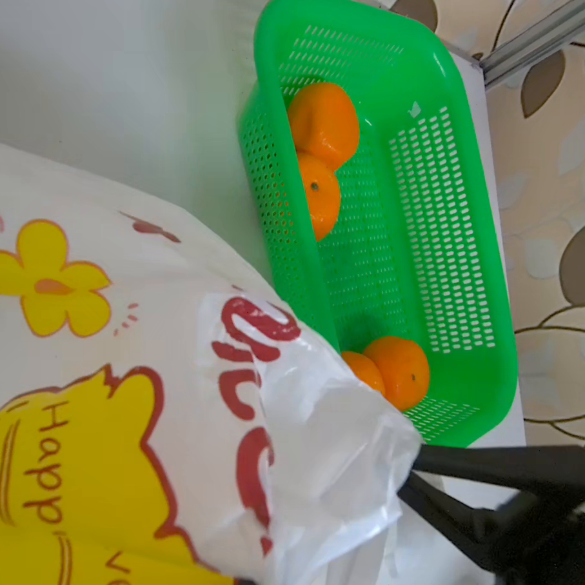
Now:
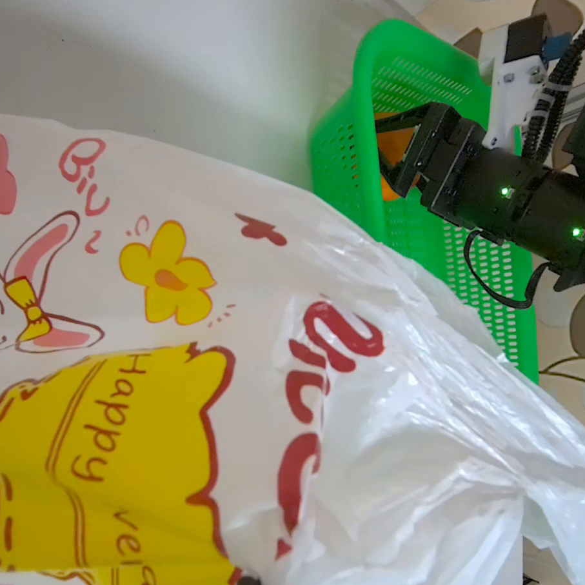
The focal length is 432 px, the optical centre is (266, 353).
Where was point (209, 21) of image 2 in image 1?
[110, 24]
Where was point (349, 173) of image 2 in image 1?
[270, 152]
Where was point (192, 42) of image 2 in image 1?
[94, 47]
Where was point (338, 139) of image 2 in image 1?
[257, 120]
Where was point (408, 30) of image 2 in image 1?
out of view
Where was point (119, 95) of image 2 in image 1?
[20, 112]
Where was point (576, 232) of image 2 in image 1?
moved
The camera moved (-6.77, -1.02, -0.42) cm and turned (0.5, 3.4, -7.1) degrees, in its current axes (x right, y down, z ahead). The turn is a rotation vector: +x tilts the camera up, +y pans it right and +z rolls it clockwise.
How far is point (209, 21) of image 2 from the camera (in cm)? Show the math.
Match in image 1: (110, 24)
Lens distortion: small, but non-square pixels can throw off triangulation
Estimated depth ≈ 34.2 cm
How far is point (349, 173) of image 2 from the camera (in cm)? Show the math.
Match in image 1: (270, 152)
Lens distortion: small, but non-square pixels can throw off triangulation
Estimated depth ≈ 35.7 cm
